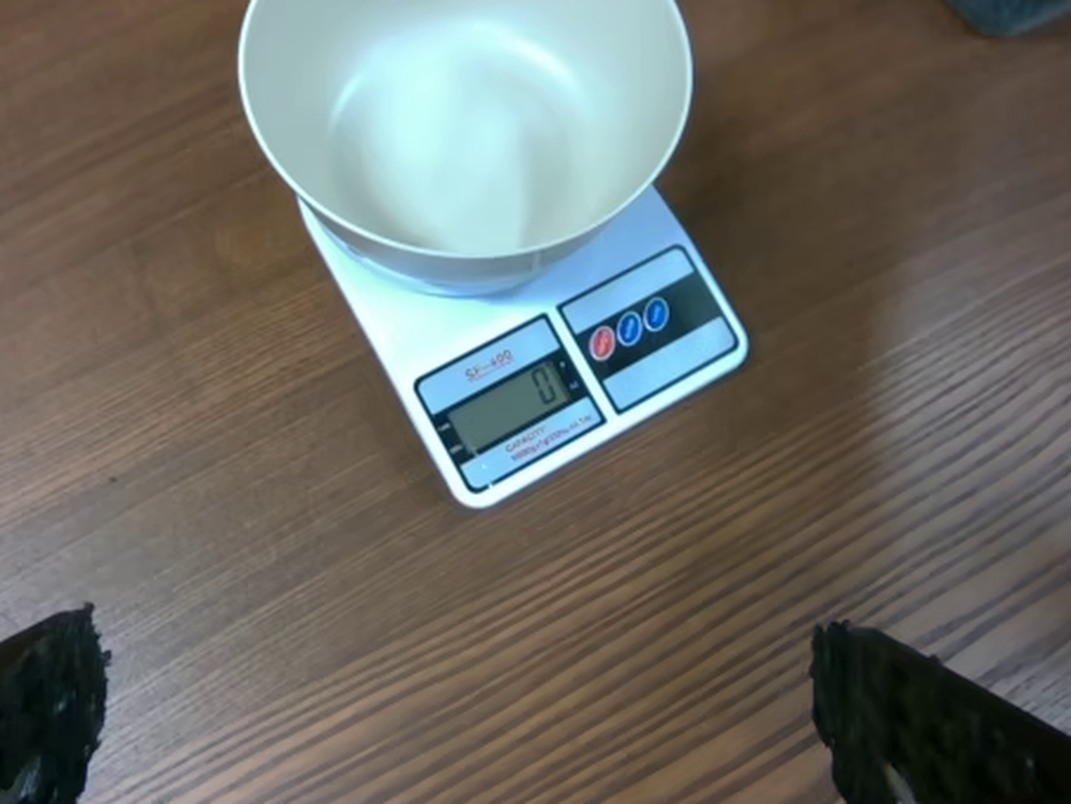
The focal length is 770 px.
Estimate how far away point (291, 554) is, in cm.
32.9
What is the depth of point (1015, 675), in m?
0.330
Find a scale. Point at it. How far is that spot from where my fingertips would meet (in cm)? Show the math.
Where the fingertips would meet: at (469, 659), depth ≈ 9.5 cm
Scale: at (540, 365), depth ≈ 33.5 cm
Ahead = object depth − fingertip depth = 33.5 − 9.5 = 24.0 cm
Right of the fingertips ≈ 2.8 cm
Down from the fingertips ≈ -4.4 cm
Distance = √(ahead² + right² + down²) = √(24.0² + 2.8² + (-4.4)²) = 24.6 cm
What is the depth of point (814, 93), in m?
0.405
